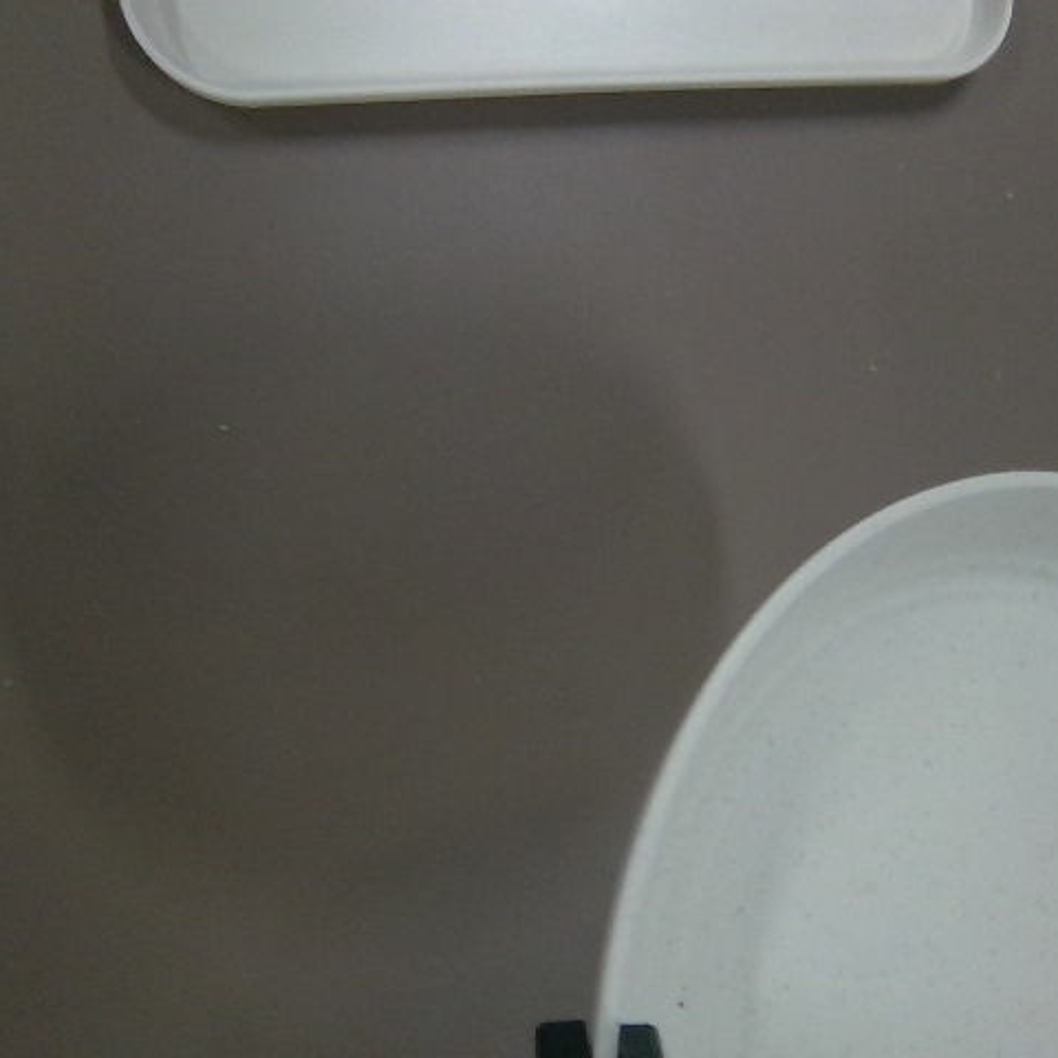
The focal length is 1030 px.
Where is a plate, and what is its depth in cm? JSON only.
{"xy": [252, 54], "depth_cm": 31.1}
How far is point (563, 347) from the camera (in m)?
0.337
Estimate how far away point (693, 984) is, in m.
0.175
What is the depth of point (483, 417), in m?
0.331
